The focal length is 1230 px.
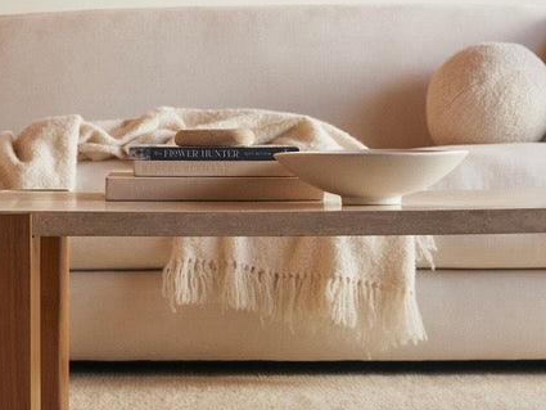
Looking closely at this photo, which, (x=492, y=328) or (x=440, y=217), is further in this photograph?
(x=492, y=328)

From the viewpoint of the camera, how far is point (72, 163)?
2.49m

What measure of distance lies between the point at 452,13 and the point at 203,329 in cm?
115

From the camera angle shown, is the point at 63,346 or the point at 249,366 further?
the point at 249,366

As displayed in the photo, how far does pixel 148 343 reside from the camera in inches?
96.2

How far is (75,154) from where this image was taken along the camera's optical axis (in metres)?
2.52

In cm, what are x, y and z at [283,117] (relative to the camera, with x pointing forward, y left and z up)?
(271, -2, 19)

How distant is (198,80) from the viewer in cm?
307

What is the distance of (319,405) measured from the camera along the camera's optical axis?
2153 millimetres

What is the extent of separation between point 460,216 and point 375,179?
0.15m

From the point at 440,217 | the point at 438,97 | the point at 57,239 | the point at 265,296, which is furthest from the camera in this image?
the point at 438,97

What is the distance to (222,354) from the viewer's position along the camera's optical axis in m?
2.45

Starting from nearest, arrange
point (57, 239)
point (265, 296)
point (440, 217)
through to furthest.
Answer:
1. point (440, 217)
2. point (57, 239)
3. point (265, 296)

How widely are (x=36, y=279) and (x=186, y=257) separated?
2.48ft

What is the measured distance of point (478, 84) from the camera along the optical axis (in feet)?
9.14

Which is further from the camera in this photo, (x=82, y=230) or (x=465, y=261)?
(x=465, y=261)

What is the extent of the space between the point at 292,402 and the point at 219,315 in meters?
0.32

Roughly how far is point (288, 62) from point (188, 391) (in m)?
1.06

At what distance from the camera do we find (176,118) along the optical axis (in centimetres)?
276

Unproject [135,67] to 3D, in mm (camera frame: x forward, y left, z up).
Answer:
(3080, 341, 342)

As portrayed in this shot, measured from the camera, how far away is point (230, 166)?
5.57 feet

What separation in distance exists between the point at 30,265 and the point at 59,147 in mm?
1008

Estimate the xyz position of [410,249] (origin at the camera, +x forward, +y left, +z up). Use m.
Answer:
(2.26, -0.25, -0.08)
